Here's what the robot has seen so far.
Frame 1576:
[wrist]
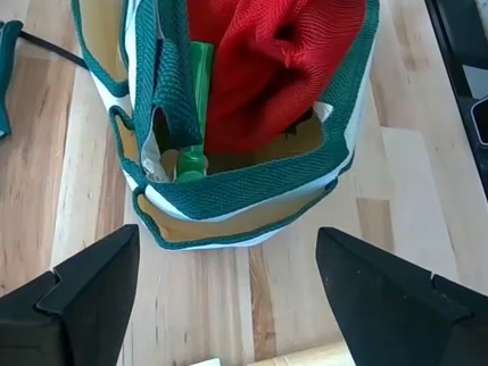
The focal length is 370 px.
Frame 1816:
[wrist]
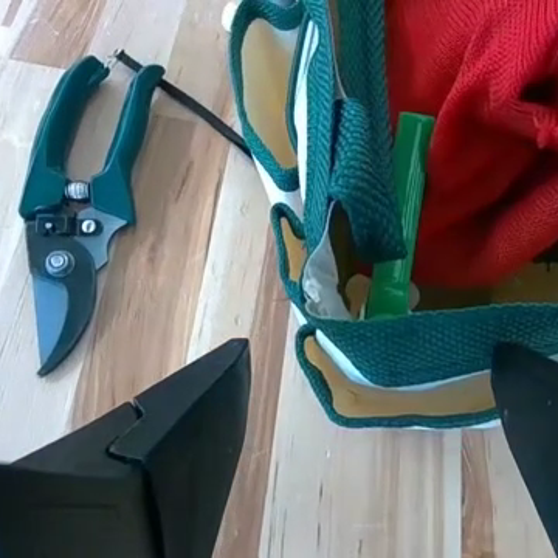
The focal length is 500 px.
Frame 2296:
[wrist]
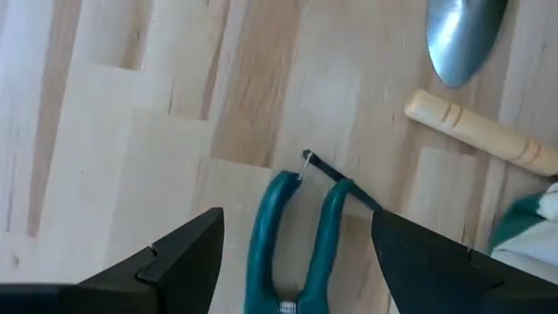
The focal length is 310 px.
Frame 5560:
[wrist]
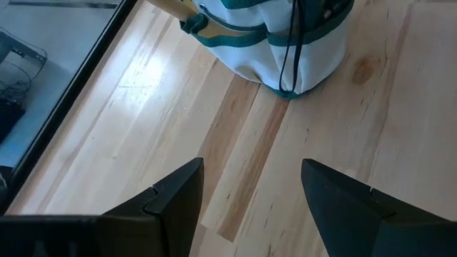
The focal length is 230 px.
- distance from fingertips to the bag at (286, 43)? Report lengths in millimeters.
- The bag at (286, 43) is 125 mm away.
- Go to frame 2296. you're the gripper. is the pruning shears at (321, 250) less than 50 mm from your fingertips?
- no
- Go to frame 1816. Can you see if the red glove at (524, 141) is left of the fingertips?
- no
